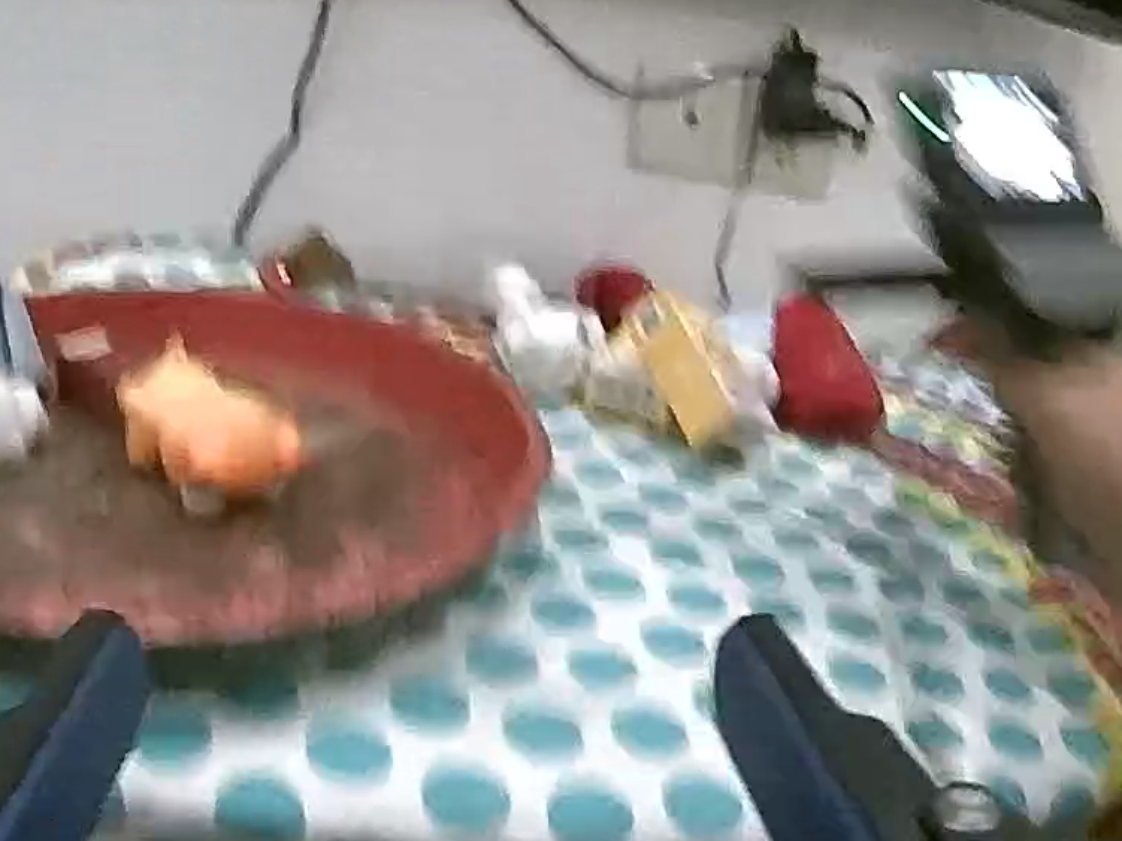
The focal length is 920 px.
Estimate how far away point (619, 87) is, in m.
0.67
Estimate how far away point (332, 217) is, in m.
0.70
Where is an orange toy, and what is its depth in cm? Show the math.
Pixel: (212, 438)
Opposite edges: (165, 477), (239, 388)
Apparent span = √((239 − 165)² + (477 − 388)²) = 116 px
Actual span ≈ 4.7 cm
Distance = focal length × actual span ÷ apparent span = 920 × 4.7 ÷ 116 = 37.3 cm
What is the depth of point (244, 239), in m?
0.71
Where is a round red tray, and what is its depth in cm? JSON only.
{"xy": [428, 457], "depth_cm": 43.6}
